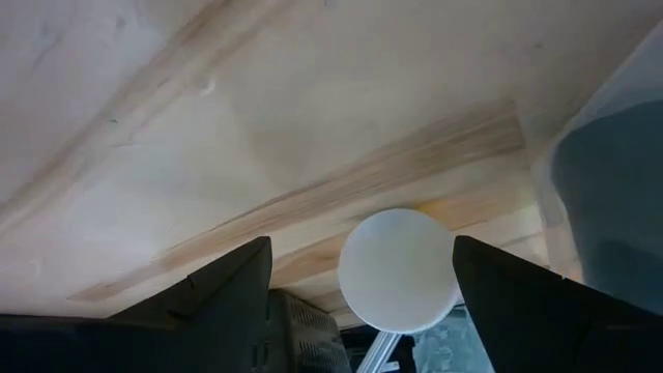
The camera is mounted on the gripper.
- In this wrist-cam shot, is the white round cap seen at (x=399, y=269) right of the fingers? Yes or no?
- Yes.
